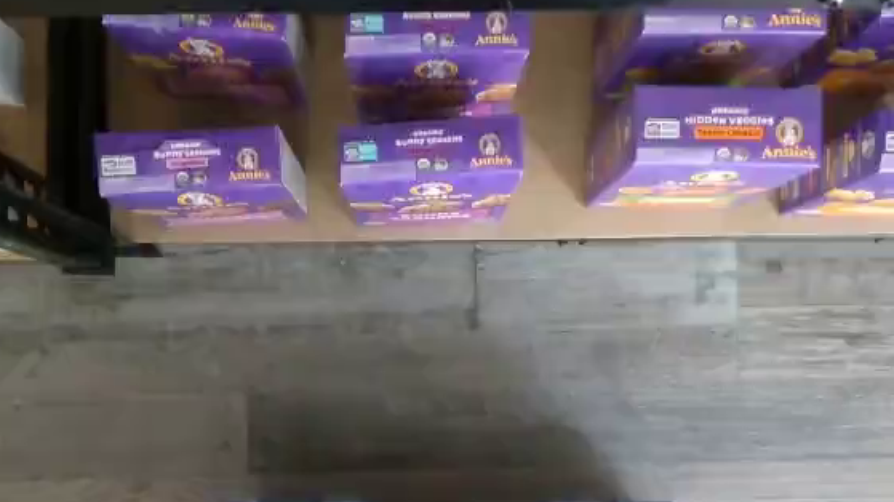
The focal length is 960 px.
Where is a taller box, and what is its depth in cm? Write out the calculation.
Position in the image: (419, 64)
Edge pixels: (347, 66), (523, 66)
Apparent span = 523 - 347 = 176 px
True span ~ 13.7 cm
Distance = focal length * true span / apparent span = 960 * 13.7 / 176 = 74.7 cm
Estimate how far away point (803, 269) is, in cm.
99.6
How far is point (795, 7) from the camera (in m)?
0.336
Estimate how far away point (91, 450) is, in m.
1.020
